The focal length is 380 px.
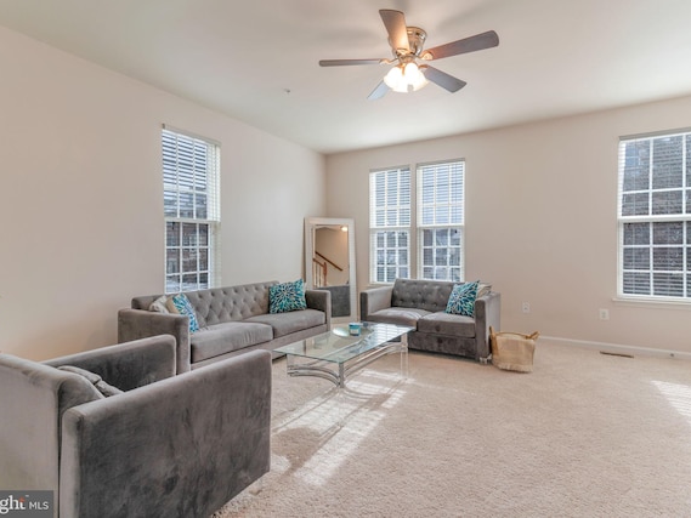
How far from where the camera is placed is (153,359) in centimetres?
218

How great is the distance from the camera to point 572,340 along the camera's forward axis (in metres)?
4.59

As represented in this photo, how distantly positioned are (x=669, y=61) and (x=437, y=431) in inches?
143

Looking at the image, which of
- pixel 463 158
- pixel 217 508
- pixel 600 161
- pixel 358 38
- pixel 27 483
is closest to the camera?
pixel 27 483

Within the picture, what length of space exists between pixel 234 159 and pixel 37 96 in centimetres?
202

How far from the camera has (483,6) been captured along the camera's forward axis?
8.11 ft

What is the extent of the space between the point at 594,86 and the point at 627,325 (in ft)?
8.79

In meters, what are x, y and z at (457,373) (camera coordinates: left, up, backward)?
(-1.10, -1.11, -3.68)

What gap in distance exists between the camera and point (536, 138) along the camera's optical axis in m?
4.78

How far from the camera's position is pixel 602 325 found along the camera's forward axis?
174 inches

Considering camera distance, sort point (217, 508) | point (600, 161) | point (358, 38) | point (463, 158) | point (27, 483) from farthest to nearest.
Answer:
point (463, 158)
point (600, 161)
point (358, 38)
point (217, 508)
point (27, 483)

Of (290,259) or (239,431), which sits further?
(290,259)

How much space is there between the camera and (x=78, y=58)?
130 inches

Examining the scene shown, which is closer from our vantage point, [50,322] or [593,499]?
[593,499]

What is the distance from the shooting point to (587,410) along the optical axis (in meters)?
2.78

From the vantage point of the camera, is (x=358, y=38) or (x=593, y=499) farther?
(x=358, y=38)

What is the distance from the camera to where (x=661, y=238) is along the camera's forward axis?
4171 millimetres

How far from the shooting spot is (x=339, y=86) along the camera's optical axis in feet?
12.3

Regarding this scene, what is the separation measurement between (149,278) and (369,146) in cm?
366

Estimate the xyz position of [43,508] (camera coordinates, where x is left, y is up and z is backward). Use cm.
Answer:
(104, -86, -135)

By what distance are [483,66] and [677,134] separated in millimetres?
2557

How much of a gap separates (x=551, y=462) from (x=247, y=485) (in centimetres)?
167

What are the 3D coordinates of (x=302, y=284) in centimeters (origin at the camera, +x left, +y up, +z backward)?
(54, -33, -490)
